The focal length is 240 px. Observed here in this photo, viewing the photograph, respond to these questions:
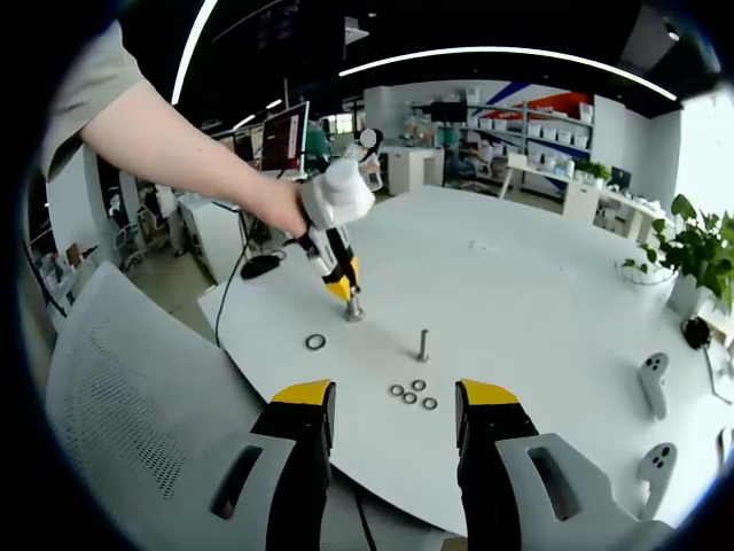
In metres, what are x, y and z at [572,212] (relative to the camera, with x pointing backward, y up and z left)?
(-2.140, 0.741, -2.182)

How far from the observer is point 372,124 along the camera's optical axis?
16.827 ft

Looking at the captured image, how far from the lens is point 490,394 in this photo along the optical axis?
0.087m

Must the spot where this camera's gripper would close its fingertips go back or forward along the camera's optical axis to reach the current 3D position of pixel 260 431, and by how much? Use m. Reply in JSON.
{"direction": "back", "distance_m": 0.064}

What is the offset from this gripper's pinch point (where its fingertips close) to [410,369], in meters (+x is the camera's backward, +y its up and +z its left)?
(-0.193, -0.073, -0.023)

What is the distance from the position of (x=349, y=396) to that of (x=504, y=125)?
5892mm

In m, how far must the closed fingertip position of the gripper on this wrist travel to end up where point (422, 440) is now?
0.170

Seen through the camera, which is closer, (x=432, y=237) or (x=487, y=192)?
(x=432, y=237)

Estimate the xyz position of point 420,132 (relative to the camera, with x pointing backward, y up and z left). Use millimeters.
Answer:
(-4326, 2950, -714)

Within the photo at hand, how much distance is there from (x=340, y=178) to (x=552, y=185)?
5529mm

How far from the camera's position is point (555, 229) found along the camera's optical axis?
739 millimetres

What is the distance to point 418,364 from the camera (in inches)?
12.84

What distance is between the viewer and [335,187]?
0.782ft

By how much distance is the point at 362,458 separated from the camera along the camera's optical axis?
214 mm

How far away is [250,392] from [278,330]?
12.6cm

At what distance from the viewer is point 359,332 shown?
384 millimetres

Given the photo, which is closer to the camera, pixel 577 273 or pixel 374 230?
pixel 577 273

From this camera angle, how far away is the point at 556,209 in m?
3.520

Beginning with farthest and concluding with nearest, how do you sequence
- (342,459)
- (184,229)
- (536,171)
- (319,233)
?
1. (184,229)
2. (536,171)
3. (319,233)
4. (342,459)

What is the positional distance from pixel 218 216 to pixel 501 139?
214.92 inches

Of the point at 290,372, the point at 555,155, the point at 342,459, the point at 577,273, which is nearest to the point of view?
the point at 342,459

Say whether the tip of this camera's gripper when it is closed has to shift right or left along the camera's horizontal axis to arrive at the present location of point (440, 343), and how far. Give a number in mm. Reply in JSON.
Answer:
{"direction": "right", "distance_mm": 74}

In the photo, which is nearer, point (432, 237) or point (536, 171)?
point (432, 237)

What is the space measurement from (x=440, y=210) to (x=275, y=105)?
218.46 inches

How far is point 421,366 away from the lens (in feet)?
1.056

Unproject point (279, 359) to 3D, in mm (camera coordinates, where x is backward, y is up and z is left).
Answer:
(-336, -129, 165)

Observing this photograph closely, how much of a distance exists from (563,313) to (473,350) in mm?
225
